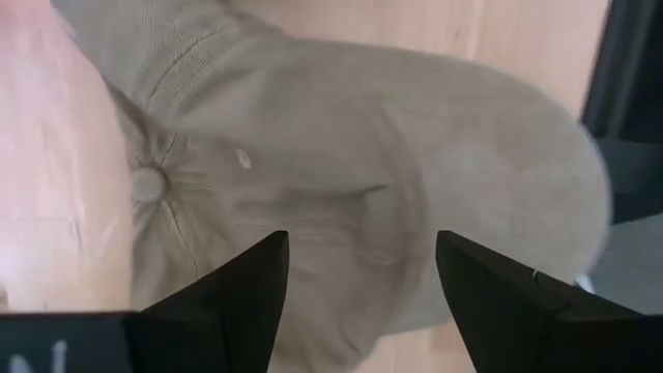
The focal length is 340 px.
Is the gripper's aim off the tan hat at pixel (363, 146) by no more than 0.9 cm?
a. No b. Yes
a
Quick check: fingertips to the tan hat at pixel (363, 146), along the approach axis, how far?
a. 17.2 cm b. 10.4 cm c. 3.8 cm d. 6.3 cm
d
